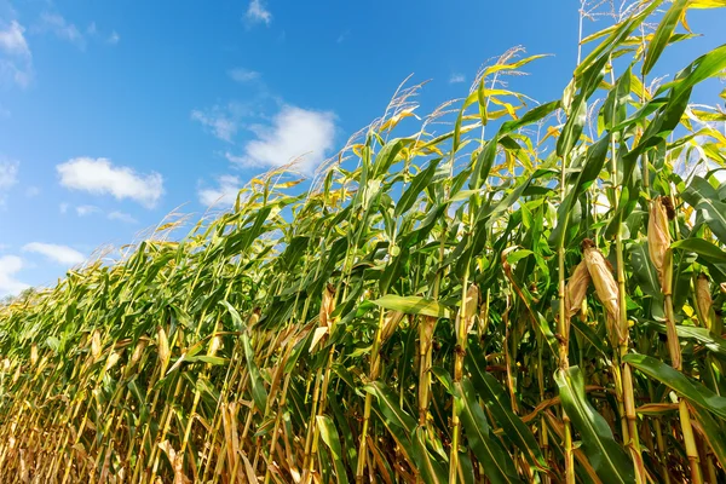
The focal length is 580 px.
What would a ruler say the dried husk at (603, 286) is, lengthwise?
248 mm.
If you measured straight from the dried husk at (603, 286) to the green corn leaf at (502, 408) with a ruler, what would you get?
451 mm.
